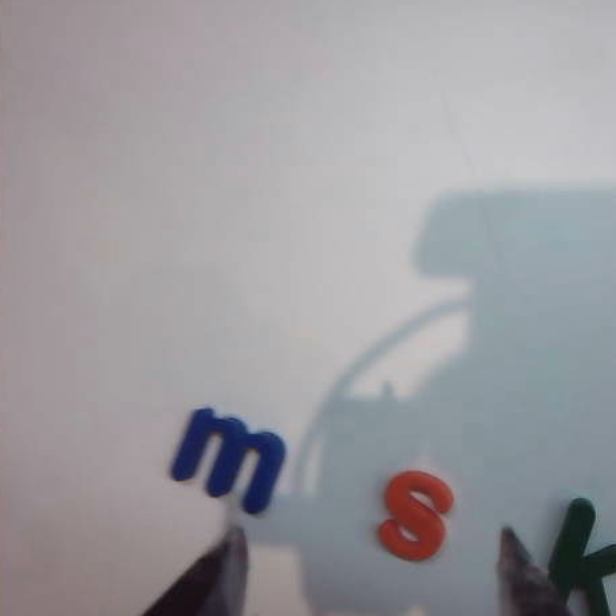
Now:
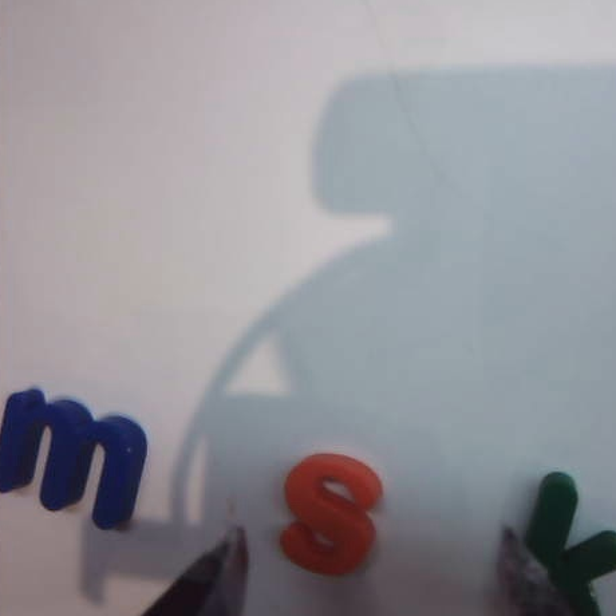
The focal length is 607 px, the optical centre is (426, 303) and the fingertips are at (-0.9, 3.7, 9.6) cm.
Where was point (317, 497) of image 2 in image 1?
[407, 502]
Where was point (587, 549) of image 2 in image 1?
[600, 556]
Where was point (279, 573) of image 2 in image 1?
[374, 558]
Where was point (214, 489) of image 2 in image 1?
[329, 484]
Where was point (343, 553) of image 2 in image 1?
[423, 545]
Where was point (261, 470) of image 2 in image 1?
[367, 477]
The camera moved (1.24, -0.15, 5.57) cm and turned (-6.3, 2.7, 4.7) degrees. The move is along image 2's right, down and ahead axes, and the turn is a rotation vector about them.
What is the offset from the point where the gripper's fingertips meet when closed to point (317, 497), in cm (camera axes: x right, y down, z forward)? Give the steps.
Match in image 1: (407, 502)
Lens distortion: small
Without the rotation = (407, 502) rotated by (6.3, -2.7, -4.7) degrees = (393, 433)
Parallax in x = 393 - 317 = 76 px
Pixels from centre = 393 - 426 = -33 px
Depth = (focal length · move right - pixels from centre · move ahead) / parallax = (607 · 1.24 - (-33) · 5.57) / 76 = (752.68 - (-183.81)) / 76 = 936.49 / 76 = 12.3 cm
Right of the camera = (x - centre x) · depth / focal length = (317 - 426) · 12.3 / 607 = -2.2 cm
Down from the camera = (y - centre y) · depth / focal length = (497 - 303) · 12.3 / 607 = 3.9 cm
From the fingertips = (right, down, depth) - fingertips = (-2.2, 3.9, 12.3) - (-0.9, 3.7, 9.6) = (-1.3, 0.2, 2.7) cm
Between the fingers? no
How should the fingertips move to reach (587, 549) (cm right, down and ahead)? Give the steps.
Match in image 1: (600, 556)
Lens distortion: small
Without the rotation = (600, 556) rotated by (6.3, -2.7, -4.7) degrees = (580, 465)
Parallax in y = 465 - 549 = -84 px
Pixels from centre = 465 - 303 = 162 px
Depth = (focal length · move down - pixels from centre · move ahead) / parallax = (607 · (-0.15) - 162 · 5.57) / (-84) = (-91.05 - 902.34) / (-84) = -993.39 / (-84) = 11.8 cm
Right of the camera = (x - centre x) · depth / focal length = (587 - 426) · 11.8 / 607 = 3.1 cm
Down from the camera = (y - centre y) · depth / focal length = (549 - 303) · 11.8 / 607 = 4.8 cm
From the fingertips = (right, down, depth) - fingertips = (3.1, 4.8, 11.8) - (-0.9, 3.7, 9.6) = (4.0, 1.1, 2.2) cm
Between the fingers? no
